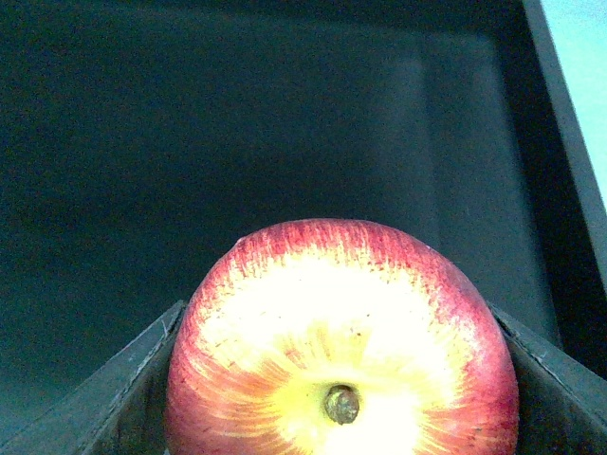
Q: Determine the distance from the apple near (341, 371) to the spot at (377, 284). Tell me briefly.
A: Straight line: 1.7 cm.
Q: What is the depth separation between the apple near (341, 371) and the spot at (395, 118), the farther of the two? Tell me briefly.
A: Looks like 42.0 cm.
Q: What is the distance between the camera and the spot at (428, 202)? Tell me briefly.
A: Roughly 44.1 cm.
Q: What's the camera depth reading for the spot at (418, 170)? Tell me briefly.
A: Maybe 45.9 cm.
